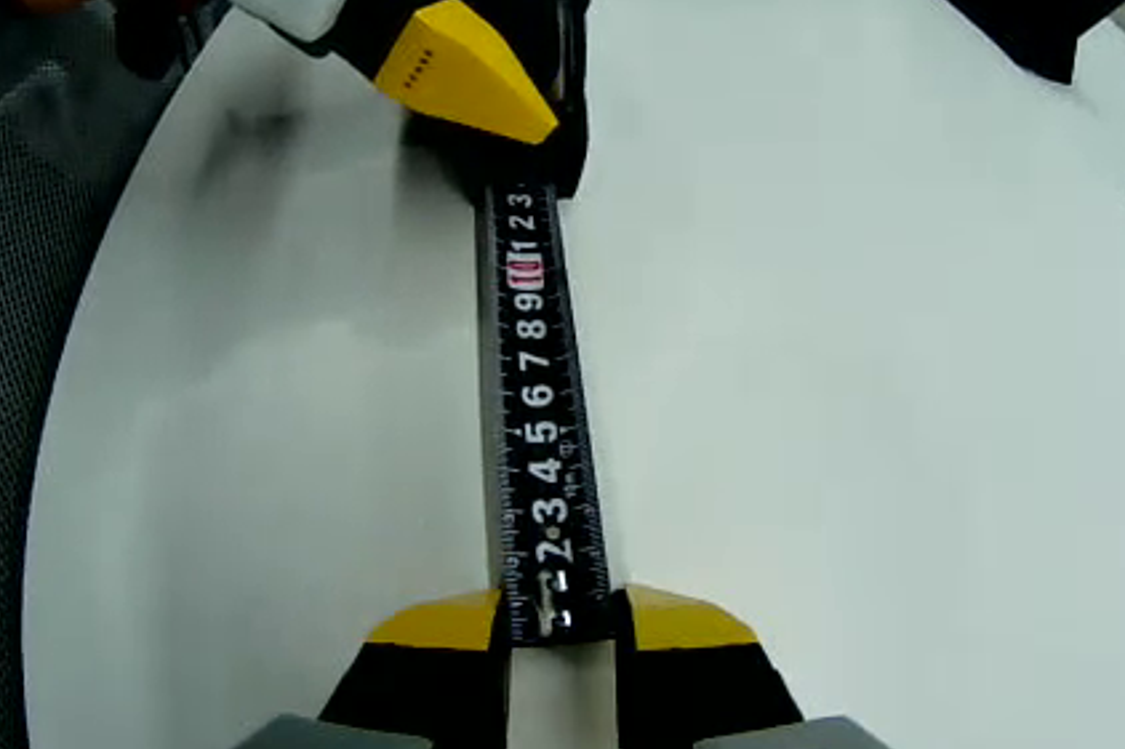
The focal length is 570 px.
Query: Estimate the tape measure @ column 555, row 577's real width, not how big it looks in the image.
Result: I'd estimate 2.4 cm.
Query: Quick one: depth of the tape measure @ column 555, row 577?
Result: Looks like 11.4 cm.
